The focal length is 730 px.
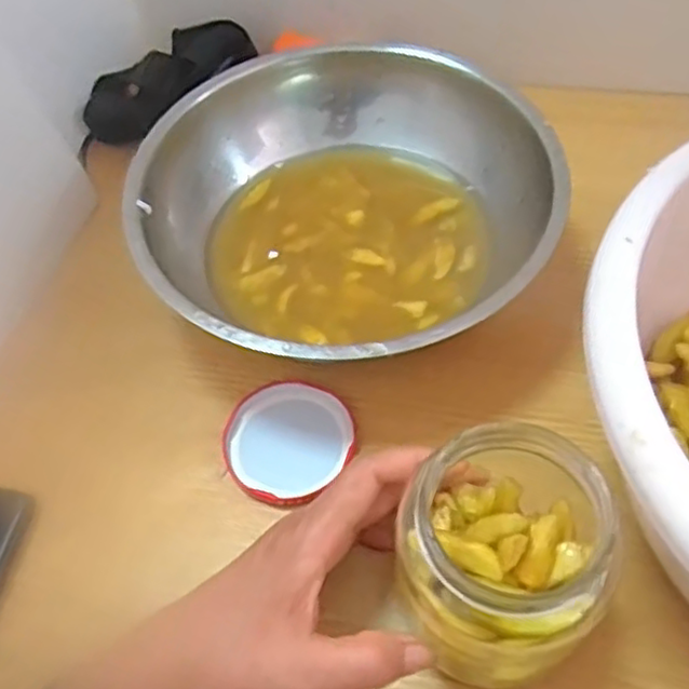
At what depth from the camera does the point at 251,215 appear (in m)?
0.483

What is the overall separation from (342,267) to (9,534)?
238 millimetres

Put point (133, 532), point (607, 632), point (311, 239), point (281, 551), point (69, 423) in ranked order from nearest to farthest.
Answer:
point (281, 551) < point (607, 632) < point (133, 532) < point (69, 423) < point (311, 239)

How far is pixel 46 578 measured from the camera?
36.9 centimetres

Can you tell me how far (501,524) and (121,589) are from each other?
0.193 meters

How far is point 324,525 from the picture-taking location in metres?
0.304

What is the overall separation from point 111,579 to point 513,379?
0.794 ft

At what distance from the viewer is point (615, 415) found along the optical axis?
26.7 cm

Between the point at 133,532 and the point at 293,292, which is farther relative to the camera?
the point at 293,292

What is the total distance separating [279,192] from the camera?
19.41 inches

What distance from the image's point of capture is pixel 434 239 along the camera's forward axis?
0.460 meters

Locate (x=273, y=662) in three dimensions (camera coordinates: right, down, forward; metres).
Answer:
(-0.026, 0.119, 0.272)

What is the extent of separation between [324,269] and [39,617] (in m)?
0.245

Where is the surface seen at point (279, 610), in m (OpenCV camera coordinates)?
(-0.025, 0.103, 0.283)

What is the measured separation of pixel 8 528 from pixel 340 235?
25.3cm

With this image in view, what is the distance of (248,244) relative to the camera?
0.470m

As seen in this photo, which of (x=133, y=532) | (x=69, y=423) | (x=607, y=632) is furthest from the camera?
(x=69, y=423)

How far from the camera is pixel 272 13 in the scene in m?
0.695

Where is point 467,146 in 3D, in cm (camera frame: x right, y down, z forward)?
(7.9, -12.7, 46.9)

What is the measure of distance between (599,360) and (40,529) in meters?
0.293

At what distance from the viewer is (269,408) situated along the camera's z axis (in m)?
0.410

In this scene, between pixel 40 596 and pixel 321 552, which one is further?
pixel 40 596

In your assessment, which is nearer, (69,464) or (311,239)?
(69,464)
